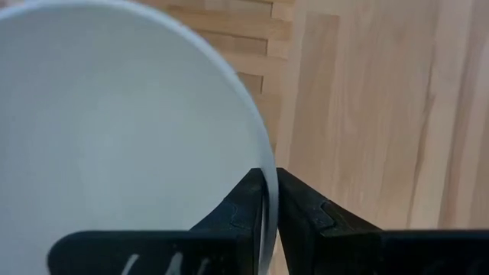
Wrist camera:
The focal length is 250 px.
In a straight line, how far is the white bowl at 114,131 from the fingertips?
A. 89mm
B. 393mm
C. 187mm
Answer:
A
